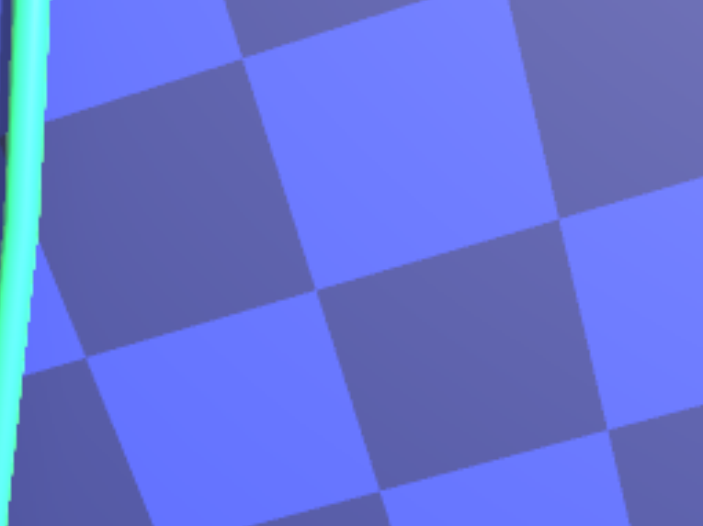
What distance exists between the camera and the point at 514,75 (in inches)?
5.21

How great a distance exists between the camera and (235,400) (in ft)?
0.468

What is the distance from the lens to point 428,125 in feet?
0.437

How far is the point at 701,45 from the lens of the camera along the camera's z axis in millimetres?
133

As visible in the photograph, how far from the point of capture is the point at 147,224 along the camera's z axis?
0.134 meters
